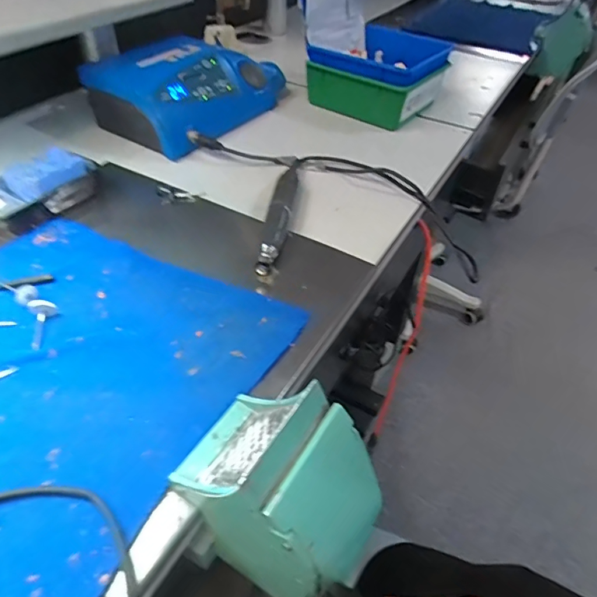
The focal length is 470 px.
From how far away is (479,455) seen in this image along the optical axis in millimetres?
1266

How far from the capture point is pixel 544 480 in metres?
1.251

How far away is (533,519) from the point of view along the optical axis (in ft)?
3.712

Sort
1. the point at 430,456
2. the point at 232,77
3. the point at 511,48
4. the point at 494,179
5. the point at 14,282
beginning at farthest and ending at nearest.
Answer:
1. the point at 430,456
2. the point at 511,48
3. the point at 494,179
4. the point at 232,77
5. the point at 14,282

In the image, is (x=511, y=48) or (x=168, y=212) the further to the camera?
(x=511, y=48)

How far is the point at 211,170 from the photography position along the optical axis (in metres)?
0.564

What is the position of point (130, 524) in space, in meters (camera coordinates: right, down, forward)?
(-0.098, 0.132, 0.271)

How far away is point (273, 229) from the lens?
0.479 meters

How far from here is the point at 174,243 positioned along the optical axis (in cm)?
50.0

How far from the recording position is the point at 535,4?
1.427 m

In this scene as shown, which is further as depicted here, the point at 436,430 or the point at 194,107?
the point at 436,430

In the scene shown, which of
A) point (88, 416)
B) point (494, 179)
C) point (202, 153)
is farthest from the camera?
point (494, 179)

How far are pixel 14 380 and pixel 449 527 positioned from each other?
1.042 metres

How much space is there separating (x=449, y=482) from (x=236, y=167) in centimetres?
98.7

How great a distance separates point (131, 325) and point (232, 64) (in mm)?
456

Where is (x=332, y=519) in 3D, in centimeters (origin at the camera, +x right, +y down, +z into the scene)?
(1.8, 12.1, 25.6)

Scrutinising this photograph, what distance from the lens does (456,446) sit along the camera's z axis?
1.270m

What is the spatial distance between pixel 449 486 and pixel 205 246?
97.7cm

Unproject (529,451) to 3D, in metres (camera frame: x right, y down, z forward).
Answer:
(0.652, 0.433, 1.316)

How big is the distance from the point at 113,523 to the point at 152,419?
0.072 m

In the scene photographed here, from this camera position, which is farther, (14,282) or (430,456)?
(430,456)

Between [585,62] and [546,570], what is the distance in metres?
1.230

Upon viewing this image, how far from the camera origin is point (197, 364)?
35.8 centimetres
